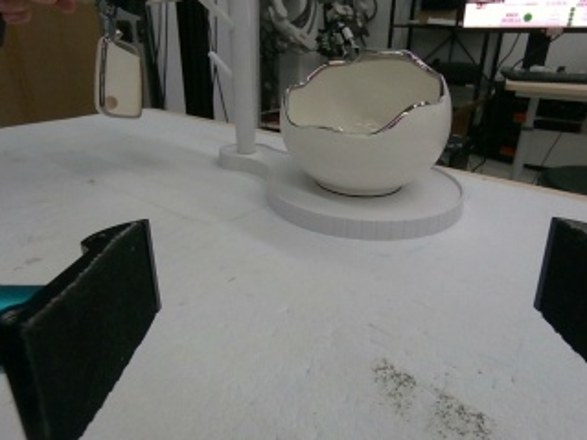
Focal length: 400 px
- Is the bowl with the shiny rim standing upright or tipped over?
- Standing upright
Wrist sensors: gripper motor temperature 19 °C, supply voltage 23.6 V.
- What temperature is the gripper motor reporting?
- The gripper motor is reporting 19 °C.
- what is distance of the spot @ (116, 76) to the camera
Tell me briefly.
- Close to 35.5 centimeters.
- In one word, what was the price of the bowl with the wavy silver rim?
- Unknown
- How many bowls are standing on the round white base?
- Just one
- Point (479, 137) and point (234, 67): which of them is farther from the lens? Tell me briefly.
- The farther one is point (479, 137).
